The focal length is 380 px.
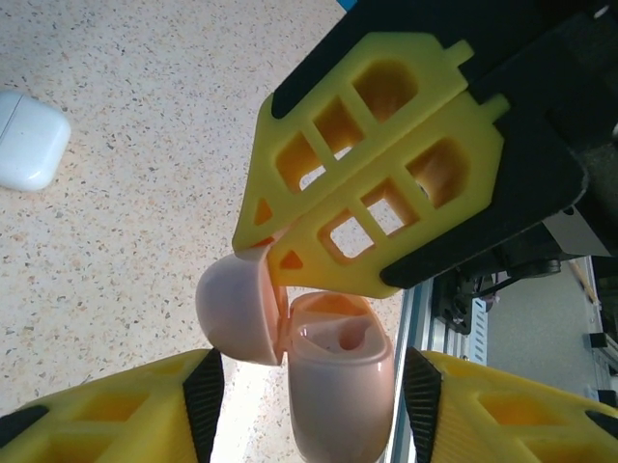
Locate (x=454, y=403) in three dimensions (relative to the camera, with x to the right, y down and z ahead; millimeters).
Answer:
(26, 30, 66)

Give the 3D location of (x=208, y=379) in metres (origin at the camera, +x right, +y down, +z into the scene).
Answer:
(-0.022, 0.033, 0.082)

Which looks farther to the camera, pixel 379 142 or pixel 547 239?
pixel 547 239

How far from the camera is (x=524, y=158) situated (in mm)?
61

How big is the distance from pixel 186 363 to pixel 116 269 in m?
0.199

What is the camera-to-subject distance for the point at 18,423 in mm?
59

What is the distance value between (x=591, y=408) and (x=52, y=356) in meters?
0.251

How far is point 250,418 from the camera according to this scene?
27.6 cm

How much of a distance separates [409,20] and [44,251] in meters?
0.246

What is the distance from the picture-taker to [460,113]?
0.212 ft

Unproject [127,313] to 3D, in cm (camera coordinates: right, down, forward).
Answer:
(-11.9, 5.4, 24.6)

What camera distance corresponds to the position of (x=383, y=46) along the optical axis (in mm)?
68

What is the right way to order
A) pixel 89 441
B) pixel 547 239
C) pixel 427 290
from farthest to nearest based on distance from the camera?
1. pixel 427 290
2. pixel 547 239
3. pixel 89 441

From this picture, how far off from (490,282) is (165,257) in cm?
45.8

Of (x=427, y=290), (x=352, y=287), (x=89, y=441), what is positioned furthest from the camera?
(x=427, y=290)

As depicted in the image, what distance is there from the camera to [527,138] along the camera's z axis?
0.199ft

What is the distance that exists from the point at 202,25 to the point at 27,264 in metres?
0.264

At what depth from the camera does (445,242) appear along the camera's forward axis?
0.229 ft

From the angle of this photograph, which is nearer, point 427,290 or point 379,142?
point 379,142

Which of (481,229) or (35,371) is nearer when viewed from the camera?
(481,229)

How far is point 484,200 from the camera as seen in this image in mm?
66

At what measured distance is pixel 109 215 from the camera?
25.6 centimetres

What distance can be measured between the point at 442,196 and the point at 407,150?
1.2 centimetres
